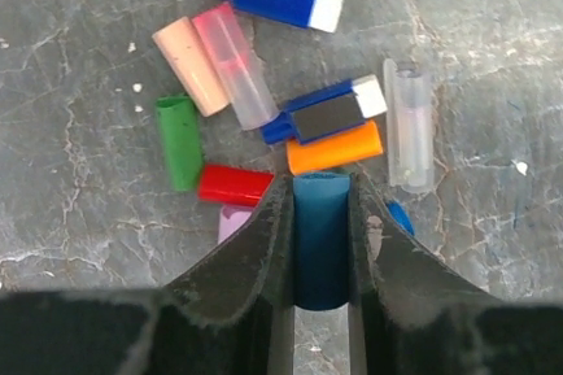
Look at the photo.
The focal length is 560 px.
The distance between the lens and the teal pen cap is 4.9 in.
